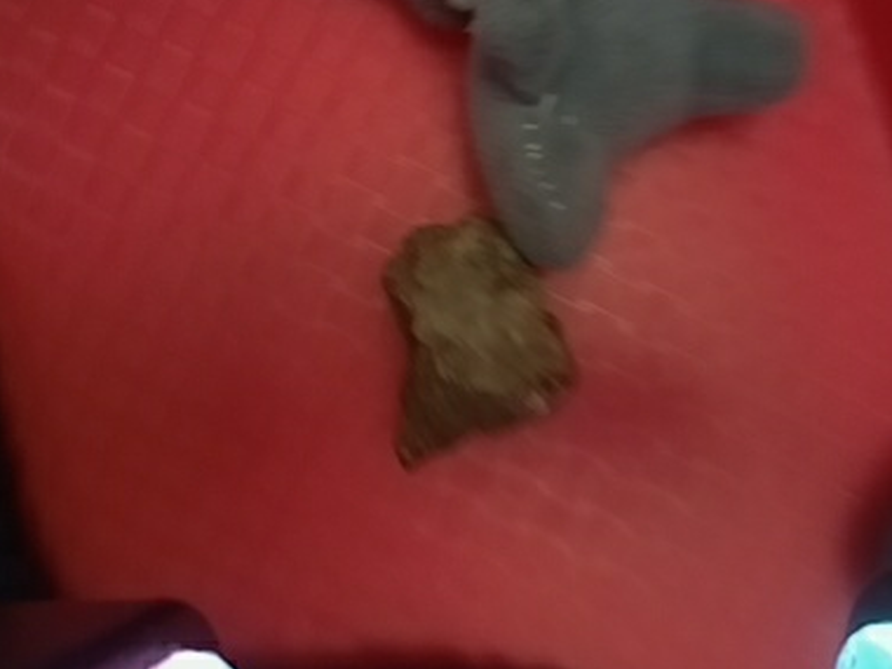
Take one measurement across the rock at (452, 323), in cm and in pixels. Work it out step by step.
Actual size ≈ 3.9 cm
Edges: (415, 228), (496, 431)
Size in pixels = √((496 − 415)² + (431 − 228)²) = 219 px
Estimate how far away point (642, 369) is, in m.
0.149
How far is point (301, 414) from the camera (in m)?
0.146
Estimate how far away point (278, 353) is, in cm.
14.5
